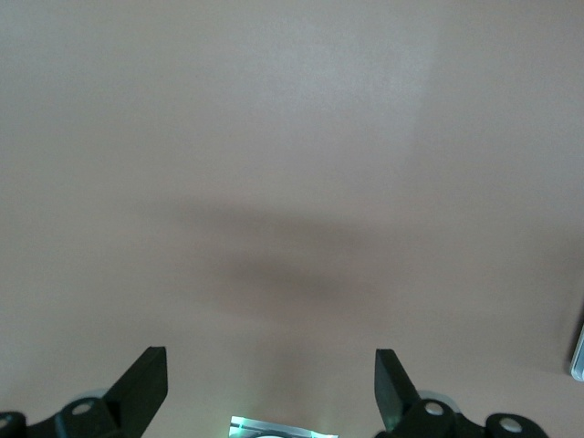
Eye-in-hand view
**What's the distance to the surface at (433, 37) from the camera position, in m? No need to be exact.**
Approximately 0.47 meters.

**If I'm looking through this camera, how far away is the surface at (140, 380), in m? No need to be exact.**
Approximately 0.12 meters.

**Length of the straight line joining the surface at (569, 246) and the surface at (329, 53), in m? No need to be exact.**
Around 0.46 meters.

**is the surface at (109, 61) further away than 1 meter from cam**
no

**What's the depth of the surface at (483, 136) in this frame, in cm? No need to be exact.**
Its depth is about 50 centimeters.

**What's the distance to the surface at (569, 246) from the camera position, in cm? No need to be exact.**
I'd estimate 54 centimeters.

